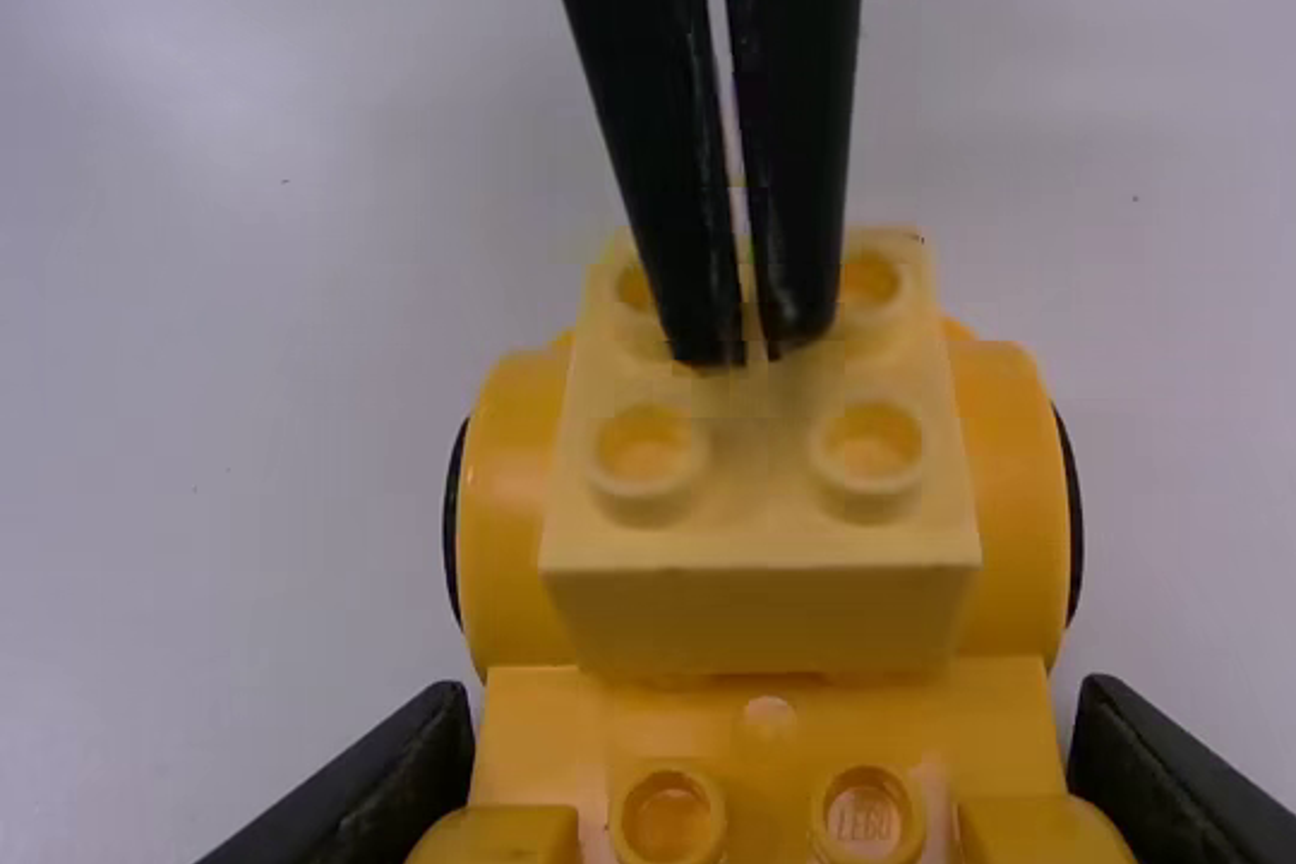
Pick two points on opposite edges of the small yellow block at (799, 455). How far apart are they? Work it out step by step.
Physical size ≈ 3.0 cm
Endpoints: (552, 469), (964, 446)
Size in the image = √((964 - 552)² + (469 - 446)²) = 413 px
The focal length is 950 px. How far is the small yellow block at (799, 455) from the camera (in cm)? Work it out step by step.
Depth = focal length · physical size / size in the image = 950 · 3.0 / 413 = 6.9 cm
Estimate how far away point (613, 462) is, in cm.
6.9
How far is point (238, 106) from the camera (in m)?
0.16
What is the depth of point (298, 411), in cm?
12.5
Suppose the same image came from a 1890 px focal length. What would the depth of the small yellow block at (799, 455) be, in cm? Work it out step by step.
Depth = focal length · physical size / size in the image = 1890 · 3.0 / 413 = 13.7 cm
